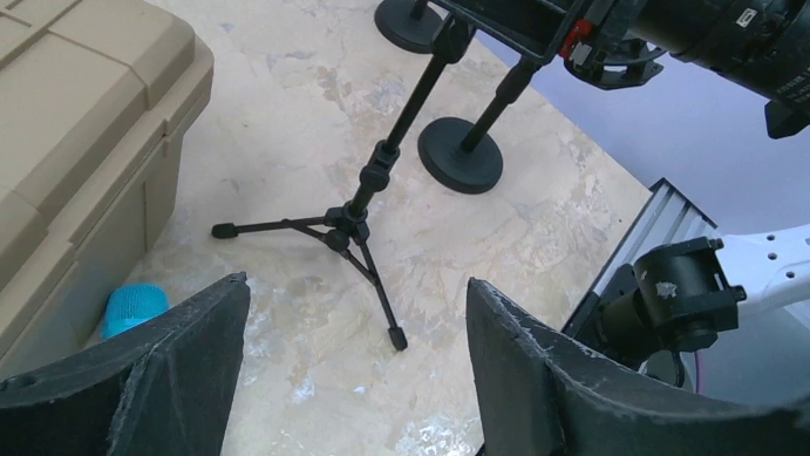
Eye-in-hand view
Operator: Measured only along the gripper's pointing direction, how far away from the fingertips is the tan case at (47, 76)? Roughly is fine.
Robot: Around 12 cm.
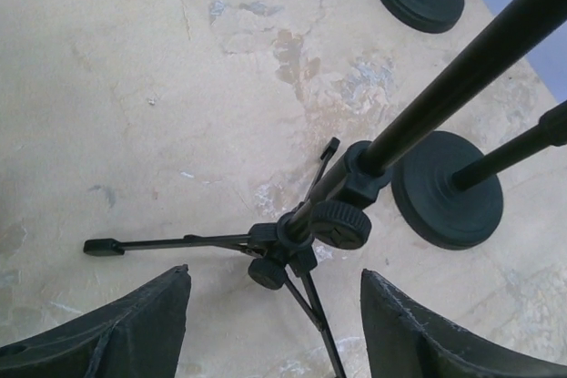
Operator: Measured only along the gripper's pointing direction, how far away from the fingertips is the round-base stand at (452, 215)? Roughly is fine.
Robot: Around 14 cm.
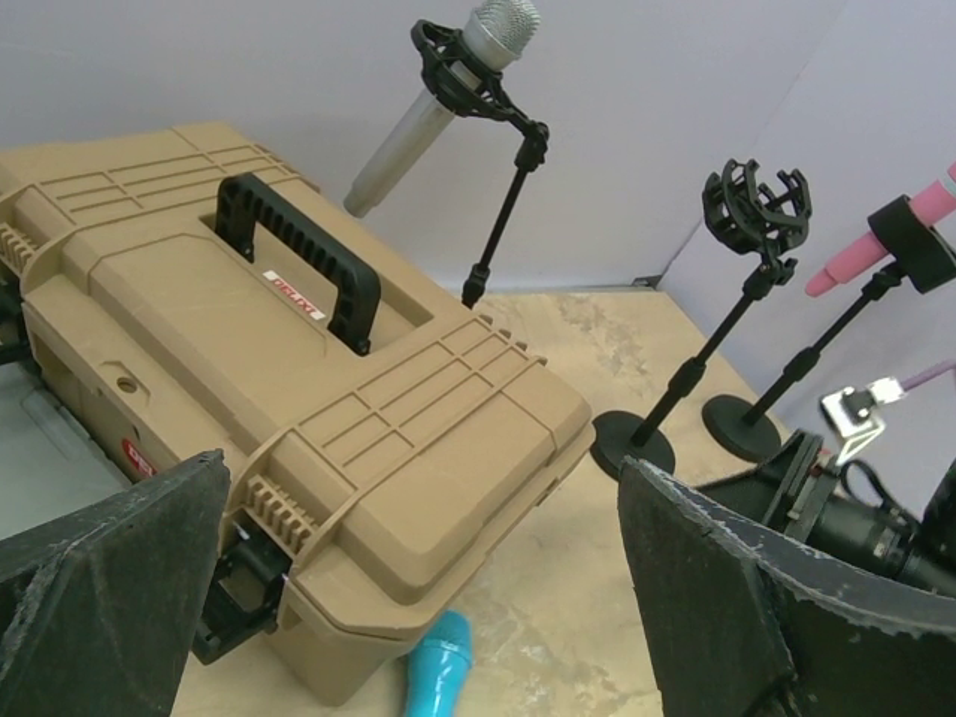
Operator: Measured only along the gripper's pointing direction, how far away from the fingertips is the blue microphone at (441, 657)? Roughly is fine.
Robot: Around 7 cm.
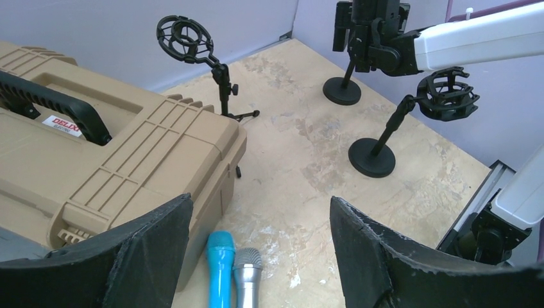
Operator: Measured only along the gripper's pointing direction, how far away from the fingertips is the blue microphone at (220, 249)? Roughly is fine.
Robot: Around 10 cm.
